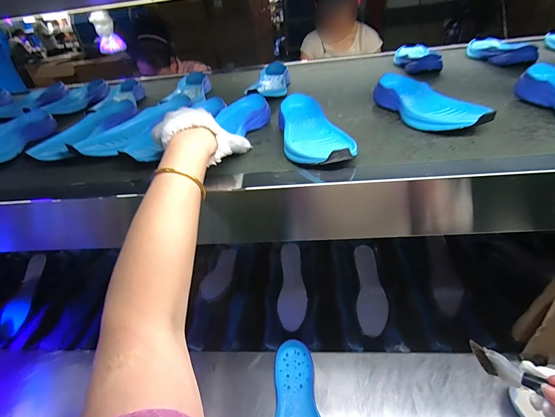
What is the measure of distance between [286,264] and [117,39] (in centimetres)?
109.8

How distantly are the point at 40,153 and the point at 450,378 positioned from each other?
853 millimetres

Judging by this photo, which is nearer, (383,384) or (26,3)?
(383,384)

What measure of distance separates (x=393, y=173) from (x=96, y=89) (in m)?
0.92

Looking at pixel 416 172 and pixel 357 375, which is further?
pixel 357 375

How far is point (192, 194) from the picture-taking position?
1.001 feet

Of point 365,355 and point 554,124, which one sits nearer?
point 554,124

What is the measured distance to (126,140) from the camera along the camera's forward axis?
54.4 centimetres

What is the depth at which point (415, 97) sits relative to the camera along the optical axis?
54.9 centimetres

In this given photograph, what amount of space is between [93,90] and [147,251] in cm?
86.6

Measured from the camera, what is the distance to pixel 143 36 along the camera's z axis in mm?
1287

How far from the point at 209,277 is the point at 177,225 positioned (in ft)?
1.82

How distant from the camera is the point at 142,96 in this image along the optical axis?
83.3 centimetres

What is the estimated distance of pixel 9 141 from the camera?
58.8 cm

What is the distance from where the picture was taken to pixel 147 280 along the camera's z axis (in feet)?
0.76

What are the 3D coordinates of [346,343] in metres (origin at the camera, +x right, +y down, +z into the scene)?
(0.160, 0.310, 0.671)

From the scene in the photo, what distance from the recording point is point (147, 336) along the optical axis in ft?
0.67

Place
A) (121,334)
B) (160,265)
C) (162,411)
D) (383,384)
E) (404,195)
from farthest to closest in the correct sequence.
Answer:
(404,195), (383,384), (160,265), (121,334), (162,411)

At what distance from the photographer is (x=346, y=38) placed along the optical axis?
1393 mm

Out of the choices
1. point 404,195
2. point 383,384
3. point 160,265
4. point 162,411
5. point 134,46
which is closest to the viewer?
point 162,411

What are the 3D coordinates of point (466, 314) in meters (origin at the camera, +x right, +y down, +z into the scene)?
(0.457, 0.256, 0.707)

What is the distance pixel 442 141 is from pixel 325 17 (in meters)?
1.21

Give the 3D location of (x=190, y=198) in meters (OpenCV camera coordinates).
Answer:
(-0.089, -0.010, 0.300)
